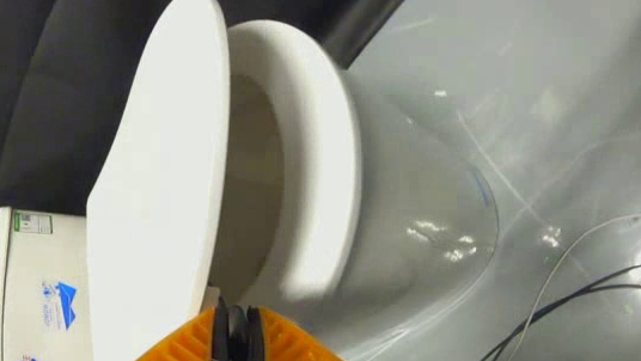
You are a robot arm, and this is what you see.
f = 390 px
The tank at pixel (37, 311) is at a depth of 0.39 m.
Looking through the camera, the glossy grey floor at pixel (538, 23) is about 0.54 m away.
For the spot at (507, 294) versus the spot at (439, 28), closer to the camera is the spot at (507, 294).
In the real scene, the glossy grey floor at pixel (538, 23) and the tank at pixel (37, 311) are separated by 0.90 m, point to point.
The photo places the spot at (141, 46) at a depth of 0.60 m.
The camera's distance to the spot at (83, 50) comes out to 0.55 m.
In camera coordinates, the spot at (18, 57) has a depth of 0.49 m.
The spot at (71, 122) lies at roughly 0.64 m from the camera.
